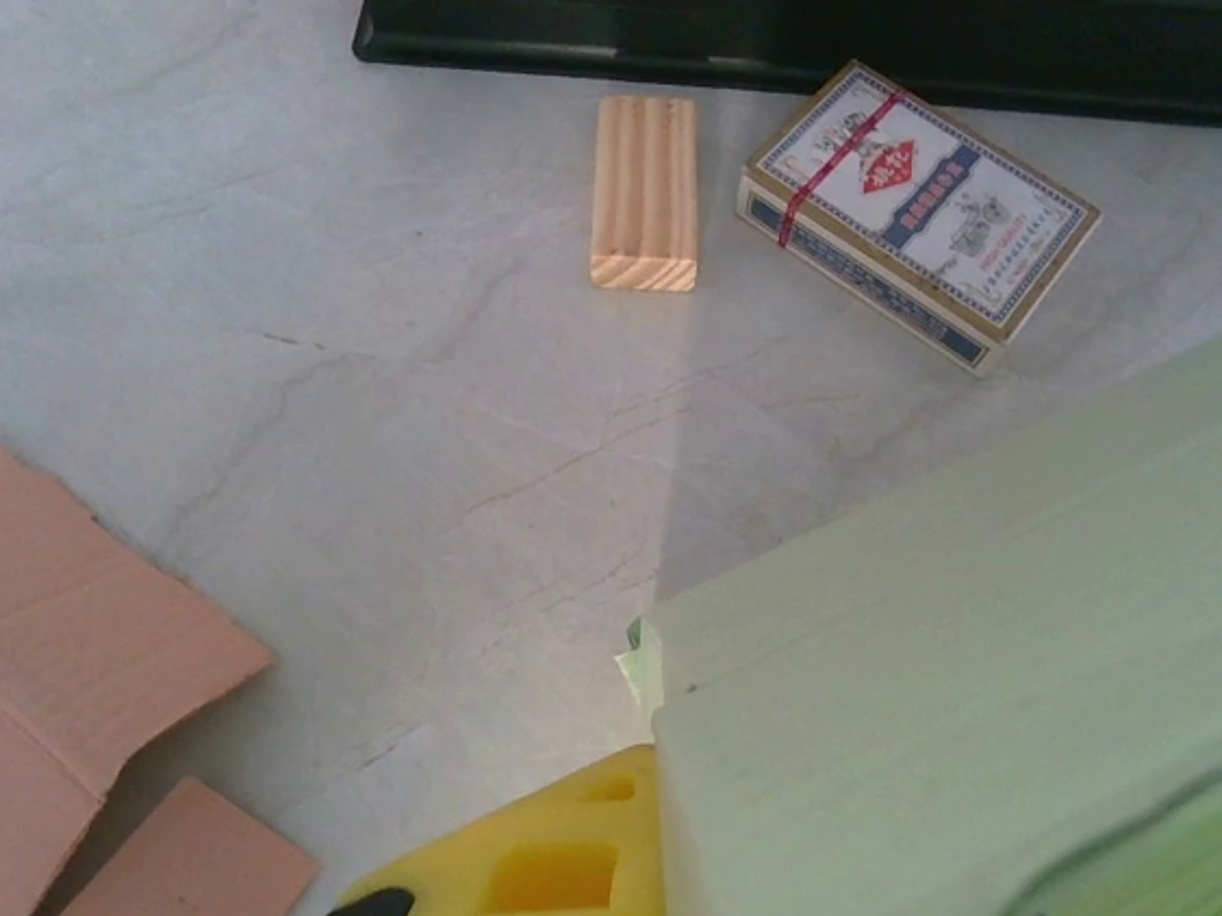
Query: Looking at the wood block @ [647, 194], how wide is it?
Result: 0.029m
Query: wondering how long the card pack @ [921, 215] is
Result: 0.087m
Query: How far is the card pack @ [921, 215] away from the wood block @ [647, 194]?
Result: 0.077m
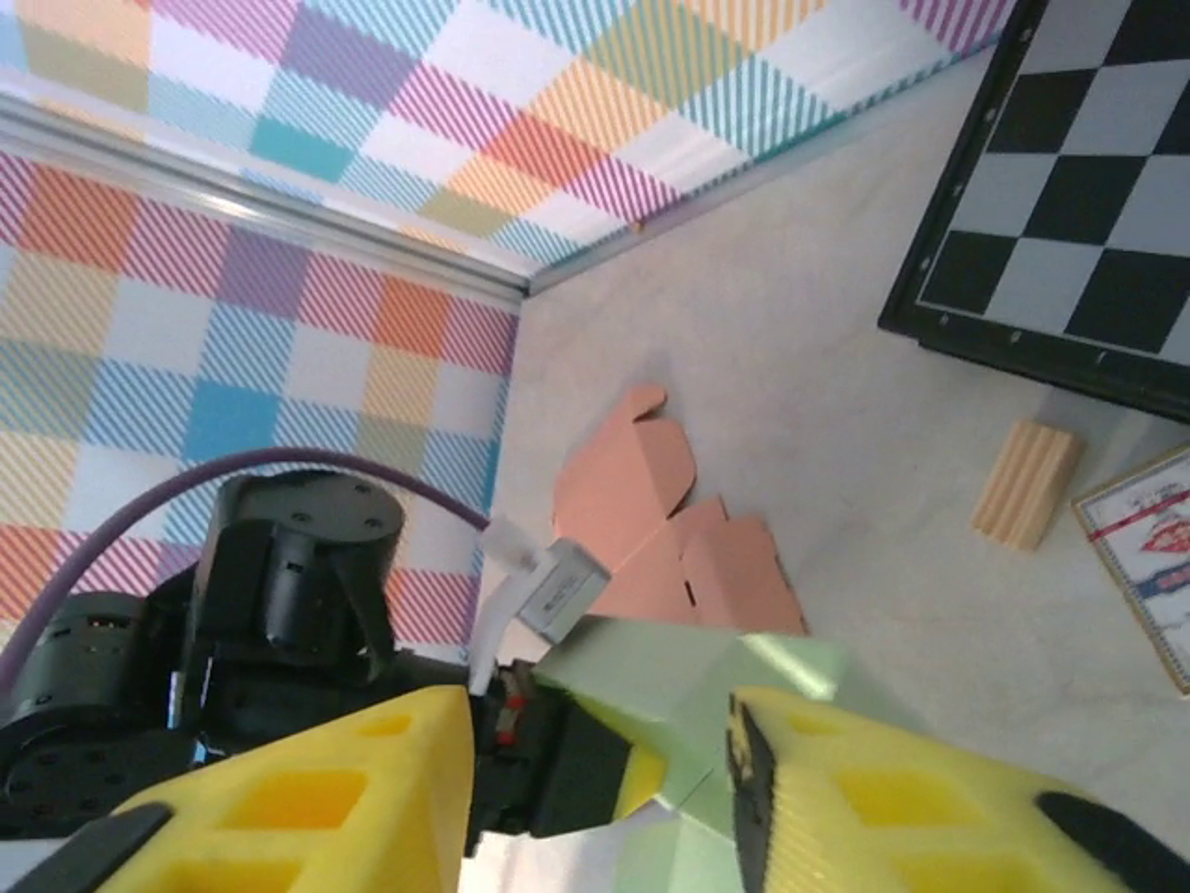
Query: wondering how long the small wooden block @ [1023, 484] is
Result: 0.060m
Query: How far is the small wooden block @ [1023, 484] away from the printed card @ [1153, 549]?
Result: 0.062m
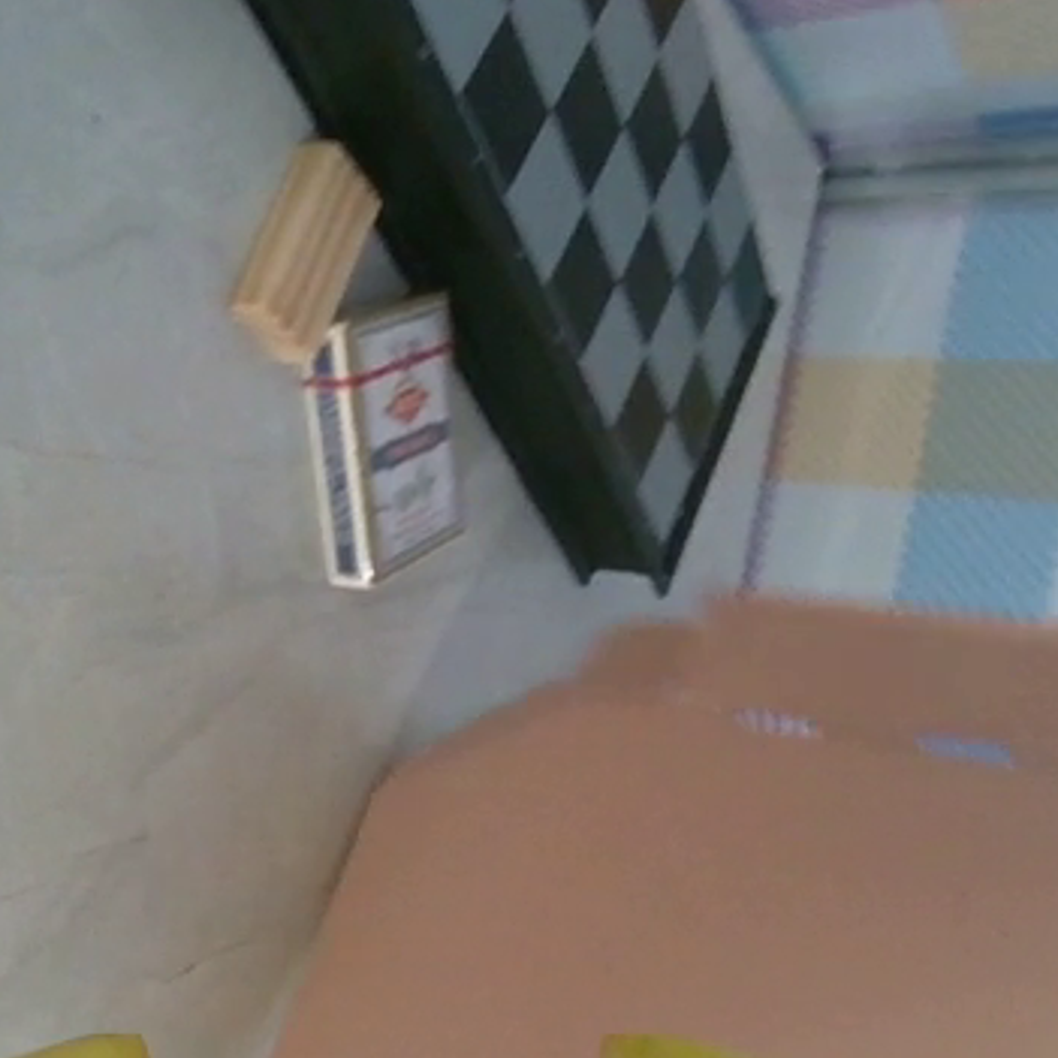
Query: How far is the card pack @ [387, 441] away from the small wooden block @ [305, 251]?
Result: 0.069m
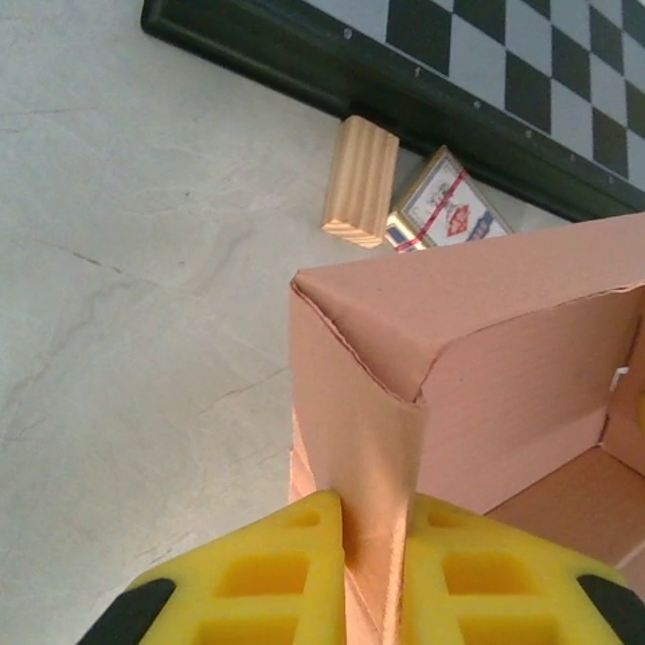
Query: How far is the paper box @ [526, 363] away from the worktop @ [109, 309]?
Result: 0.153m
